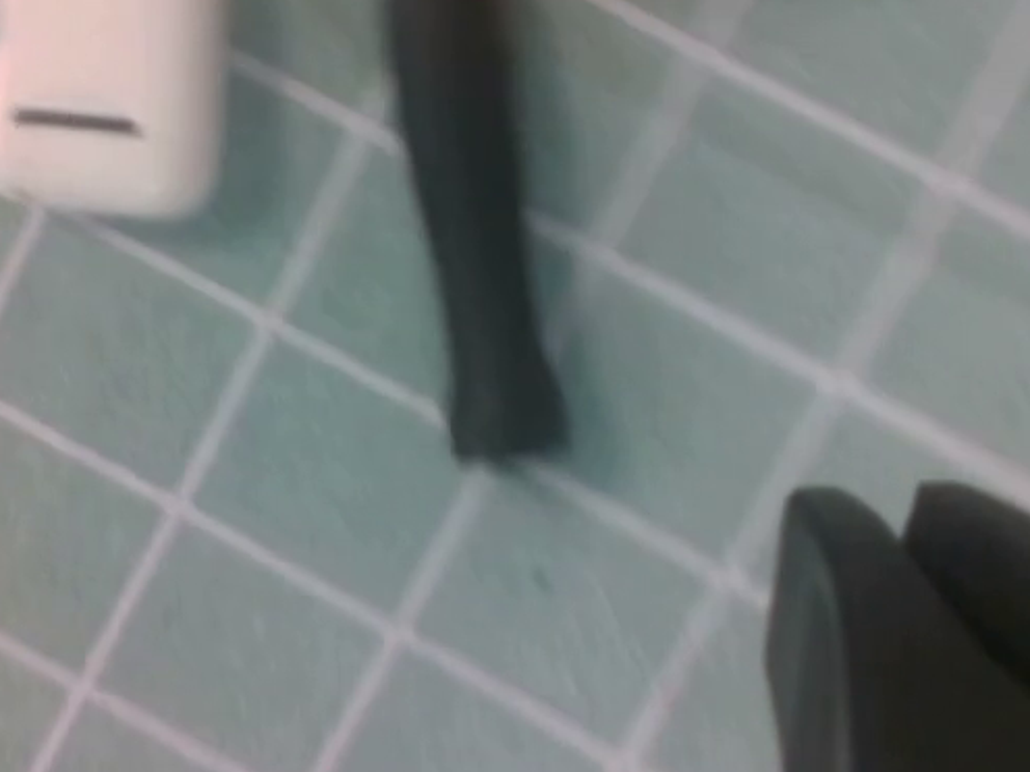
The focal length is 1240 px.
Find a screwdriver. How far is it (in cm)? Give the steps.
Position in the image: (470, 206)
Opposite edges: (407, 152), (518, 137)
Size in the image = √((518 − 407)² + (152 − 137)²) = 112 px
Physical size ≈ 2.2 cm
Distance from the camera = focal length × physical size ÷ size in the image = 1240 × 2.2 ÷ 112 = 24.4 cm
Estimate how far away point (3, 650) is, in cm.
25.2
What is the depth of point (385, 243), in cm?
24.7
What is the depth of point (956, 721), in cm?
7.1
